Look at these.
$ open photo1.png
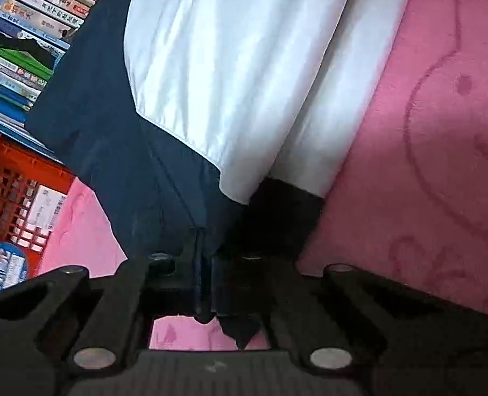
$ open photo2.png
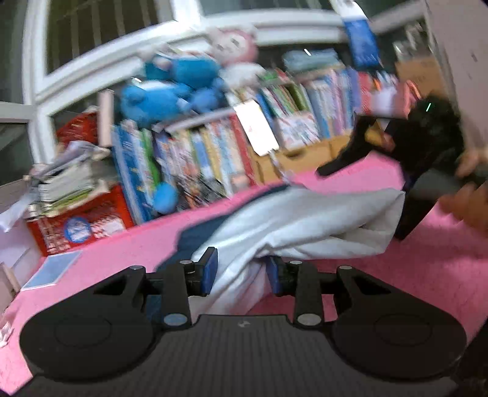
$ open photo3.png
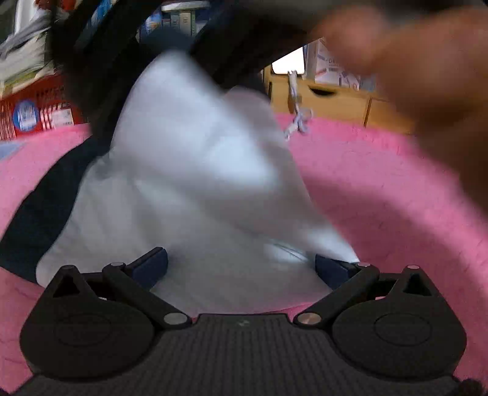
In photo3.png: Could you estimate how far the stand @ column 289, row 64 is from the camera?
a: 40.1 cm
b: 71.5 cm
a
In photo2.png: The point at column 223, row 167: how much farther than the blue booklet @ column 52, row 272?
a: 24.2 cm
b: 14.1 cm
a
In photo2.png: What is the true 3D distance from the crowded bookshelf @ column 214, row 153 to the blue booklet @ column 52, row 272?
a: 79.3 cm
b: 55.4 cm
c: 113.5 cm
b
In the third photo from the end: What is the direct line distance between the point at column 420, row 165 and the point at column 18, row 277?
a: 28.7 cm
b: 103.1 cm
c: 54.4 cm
c
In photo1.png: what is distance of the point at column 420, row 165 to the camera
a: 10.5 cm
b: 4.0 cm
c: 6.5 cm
a
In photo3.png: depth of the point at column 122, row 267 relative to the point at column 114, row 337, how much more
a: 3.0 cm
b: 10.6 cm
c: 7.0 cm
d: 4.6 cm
d
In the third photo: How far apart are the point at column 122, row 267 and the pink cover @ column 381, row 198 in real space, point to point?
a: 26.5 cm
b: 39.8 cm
a
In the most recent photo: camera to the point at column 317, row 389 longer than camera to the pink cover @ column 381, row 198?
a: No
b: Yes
a
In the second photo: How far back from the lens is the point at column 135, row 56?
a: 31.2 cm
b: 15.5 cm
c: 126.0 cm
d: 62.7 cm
d
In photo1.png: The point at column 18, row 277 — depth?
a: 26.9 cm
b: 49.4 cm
b
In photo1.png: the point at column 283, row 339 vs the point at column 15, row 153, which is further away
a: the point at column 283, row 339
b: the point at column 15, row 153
b
